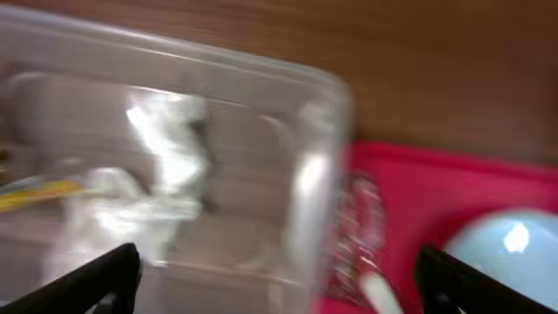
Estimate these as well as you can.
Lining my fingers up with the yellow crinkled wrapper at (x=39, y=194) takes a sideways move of 22.1 centimetres left.
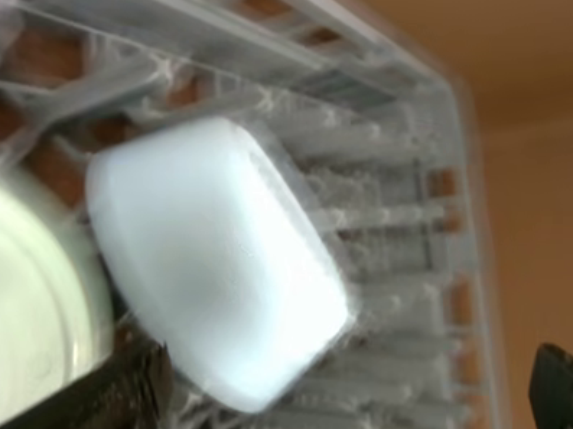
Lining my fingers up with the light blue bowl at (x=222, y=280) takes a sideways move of 3.7 centimetres left.
